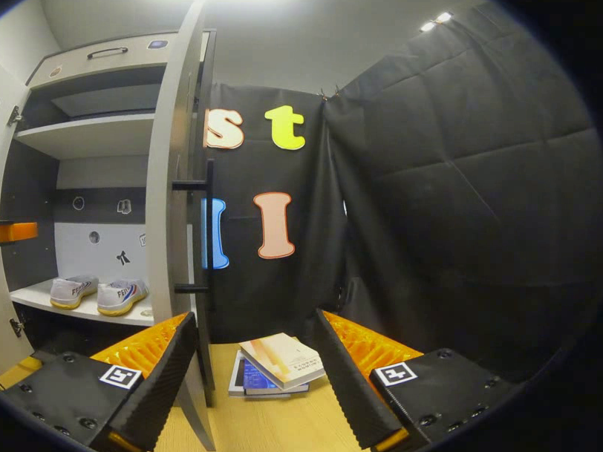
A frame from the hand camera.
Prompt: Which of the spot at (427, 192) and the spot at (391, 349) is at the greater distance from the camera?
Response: The spot at (427, 192) is deeper.

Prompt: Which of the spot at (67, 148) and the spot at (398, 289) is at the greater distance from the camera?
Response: The spot at (398, 289) is deeper.

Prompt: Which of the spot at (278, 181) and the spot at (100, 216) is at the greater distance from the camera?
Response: The spot at (278, 181) is deeper.

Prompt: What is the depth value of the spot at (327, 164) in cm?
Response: The camera is 110.3 centimetres from the spot at (327, 164).

